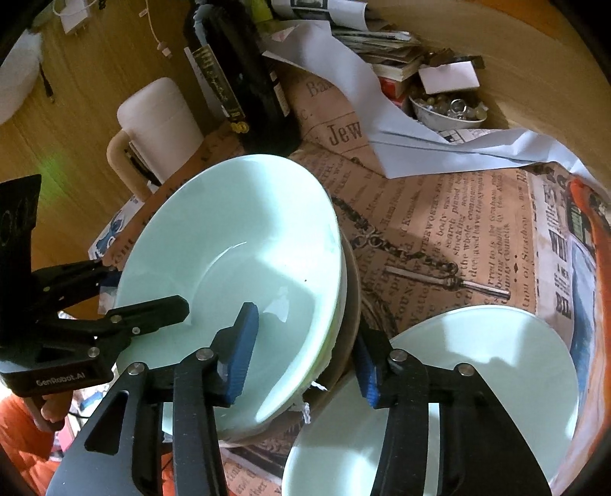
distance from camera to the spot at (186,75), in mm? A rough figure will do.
226 mm
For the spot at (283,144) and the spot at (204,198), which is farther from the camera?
the spot at (283,144)
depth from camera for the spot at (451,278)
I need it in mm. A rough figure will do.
140 mm
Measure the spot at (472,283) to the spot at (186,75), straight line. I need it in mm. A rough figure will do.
392 mm
